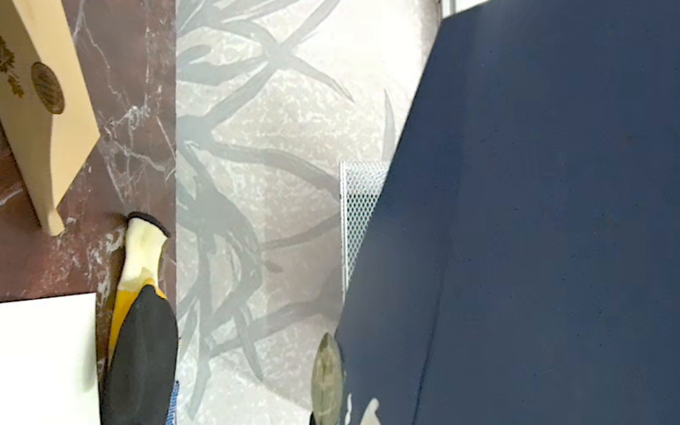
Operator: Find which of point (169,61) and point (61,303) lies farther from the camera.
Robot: Point (169,61)
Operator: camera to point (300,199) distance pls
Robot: ~0.790 m
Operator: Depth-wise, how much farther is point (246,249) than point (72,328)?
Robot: ~0.375 m
